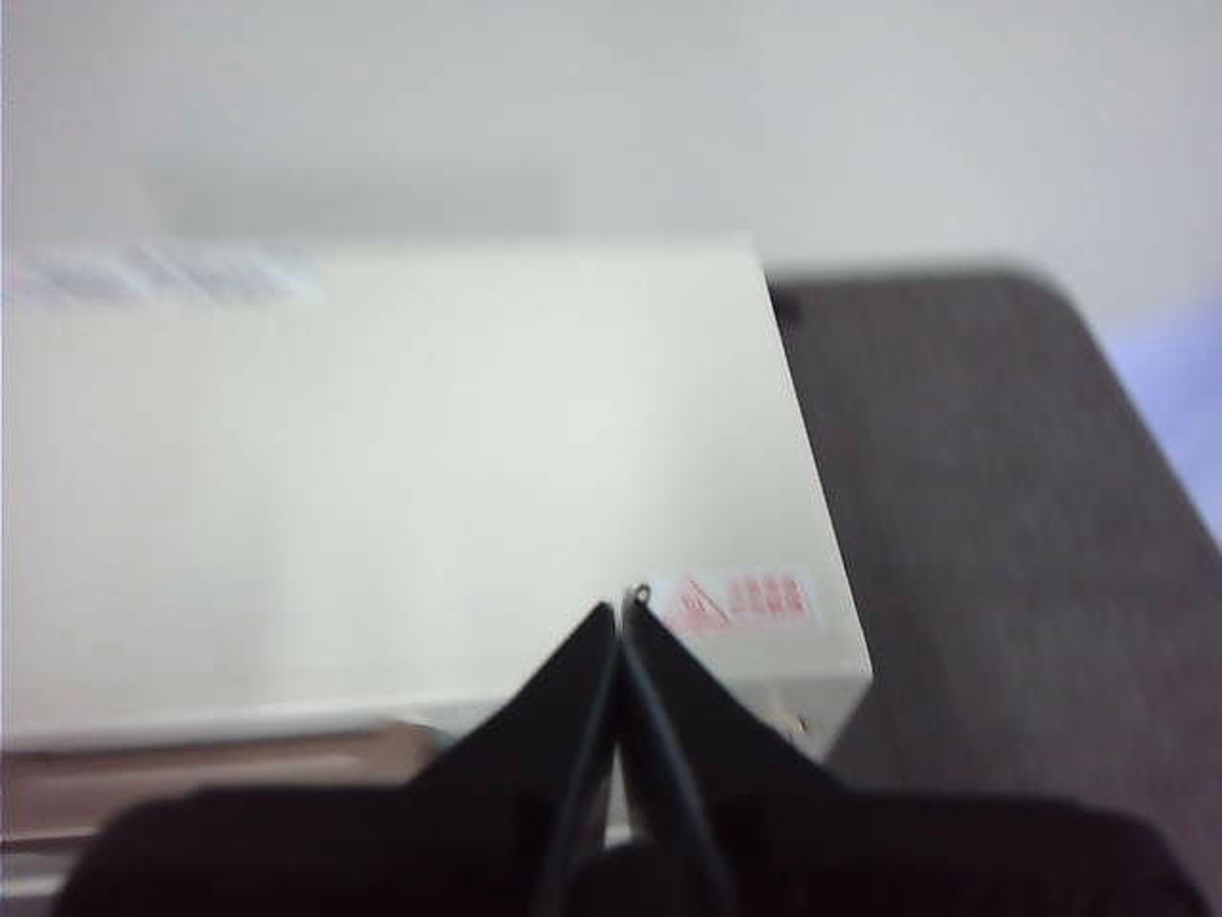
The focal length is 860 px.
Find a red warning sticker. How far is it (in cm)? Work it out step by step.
Position in the image: (745, 597)
Endpoints: (731, 570), (736, 627)
Apparent span = sqrt((736 - 731)^2 + (627 - 570)^2) = 57 px
Actual span ≈ 2.0 cm
Depth = focal length * actual span / apparent span = 860 * 2.0 / 57 = 30.2 cm
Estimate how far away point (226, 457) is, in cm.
31.1
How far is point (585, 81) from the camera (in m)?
0.532
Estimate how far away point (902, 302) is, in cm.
68.6
